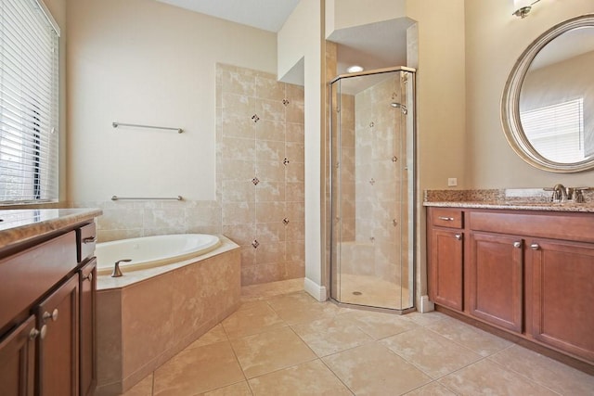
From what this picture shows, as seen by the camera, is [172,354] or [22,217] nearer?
[22,217]

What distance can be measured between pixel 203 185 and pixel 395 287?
218 cm

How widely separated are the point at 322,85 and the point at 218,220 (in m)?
1.67

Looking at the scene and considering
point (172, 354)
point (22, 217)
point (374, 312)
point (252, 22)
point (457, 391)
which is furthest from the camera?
point (252, 22)

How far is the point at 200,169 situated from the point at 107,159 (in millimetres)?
790

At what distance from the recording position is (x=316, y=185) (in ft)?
8.32

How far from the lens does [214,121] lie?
2883 mm

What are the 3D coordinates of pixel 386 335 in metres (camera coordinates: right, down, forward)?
(0.60, 0.91, 1.85)

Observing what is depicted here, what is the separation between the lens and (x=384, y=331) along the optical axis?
75.0 inches

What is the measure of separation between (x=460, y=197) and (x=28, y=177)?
3.17 m

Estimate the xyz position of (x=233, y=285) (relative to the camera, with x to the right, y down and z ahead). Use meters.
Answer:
(-0.51, 0.70, 2.24)

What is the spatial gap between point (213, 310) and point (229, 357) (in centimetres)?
45

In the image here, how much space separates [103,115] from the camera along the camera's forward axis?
2.47 metres

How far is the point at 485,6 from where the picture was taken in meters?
2.27

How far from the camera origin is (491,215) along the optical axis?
1.82 meters

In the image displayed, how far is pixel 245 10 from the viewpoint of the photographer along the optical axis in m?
2.78

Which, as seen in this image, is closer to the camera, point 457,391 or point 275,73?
point 457,391

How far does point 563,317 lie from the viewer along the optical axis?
1.47 meters

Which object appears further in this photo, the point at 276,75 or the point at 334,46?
the point at 276,75

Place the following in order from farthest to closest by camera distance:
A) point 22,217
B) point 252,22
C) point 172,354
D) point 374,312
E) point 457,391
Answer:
point 252,22 > point 374,312 > point 172,354 > point 457,391 > point 22,217

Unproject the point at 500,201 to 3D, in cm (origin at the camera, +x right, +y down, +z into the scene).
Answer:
(155, 3, 212)

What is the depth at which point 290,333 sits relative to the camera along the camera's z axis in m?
1.89

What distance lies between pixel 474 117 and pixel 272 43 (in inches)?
87.9
